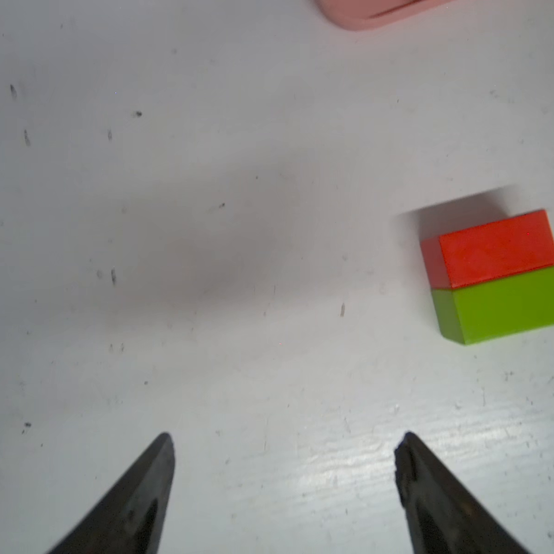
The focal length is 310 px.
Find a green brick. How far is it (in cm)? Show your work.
Position in the image: (520, 303)
Edge pixels: (499, 279), (509, 333)
Apparent size = √((509 − 499)² + (333 − 279)²) = 55 px
True size ≈ 2.8 cm
Distance from the camera = focal length × true size / apparent size = 310 × 2.8 / 55 = 15.8 cm
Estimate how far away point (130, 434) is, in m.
0.21
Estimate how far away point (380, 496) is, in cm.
19.8
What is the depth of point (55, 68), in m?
0.23
